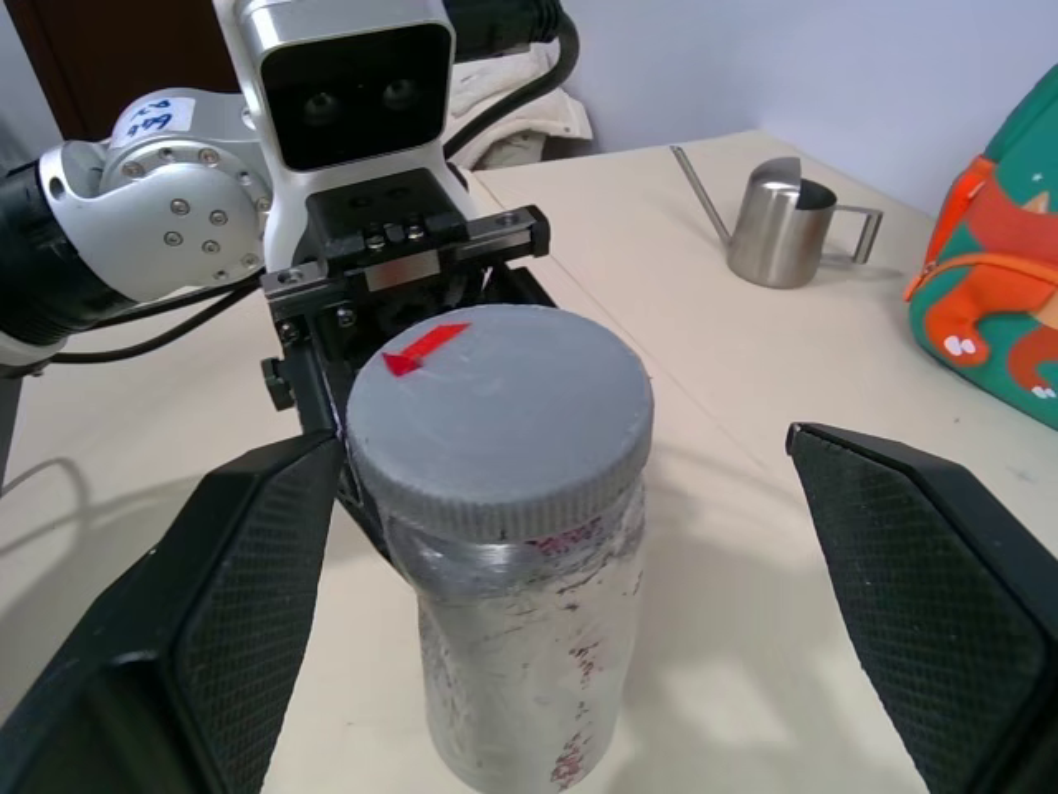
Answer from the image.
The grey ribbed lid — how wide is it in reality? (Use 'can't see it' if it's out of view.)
Probably around 4.5 cm.
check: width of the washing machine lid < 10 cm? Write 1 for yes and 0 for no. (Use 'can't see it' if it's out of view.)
can't see it
